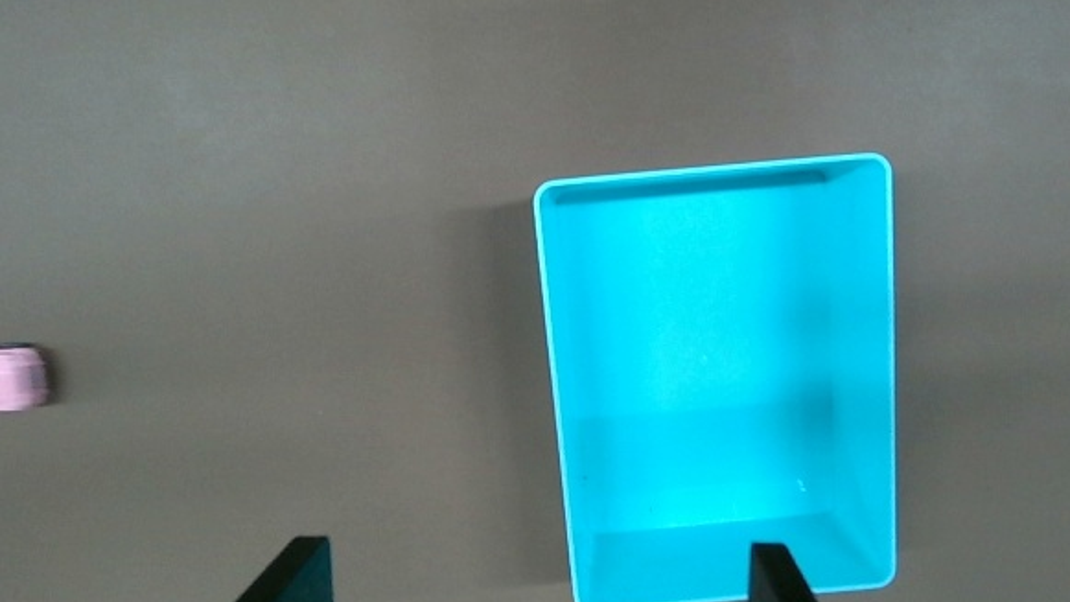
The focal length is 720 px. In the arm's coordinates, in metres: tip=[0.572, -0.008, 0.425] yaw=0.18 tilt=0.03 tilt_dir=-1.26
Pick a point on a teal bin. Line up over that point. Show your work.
Teal bin: at (719, 297)
Where the gripper would land: (573, 291)
Gap right in the picture ≈ 0.121 m
Gap up in the picture ≈ -0.007 m
Picture right, in the arm's axes = (cos(yaw), sin(yaw)) = (cos(0.18), sin(0.18)) = (0.984, 0.179)
Picture up, in the arm's axes = (-sin(yaw), cos(yaw)) = (-0.179, 0.984)
Move = gap right · picture right + gap up · picture up = 0.121 · (0.984, 0.179) + (-0.007) · (-0.179, 0.984) = (0.120, 0.015) m
New position = tip + move = (0.572, -0.008) + (0.120, 0.015) = (0.692, 0.007) m
Distance to move = √(0.120² + 0.015²) = 0.121 m
Lined up before the move (within 0.02 m)? 0.121 ≥ 0.02, so no
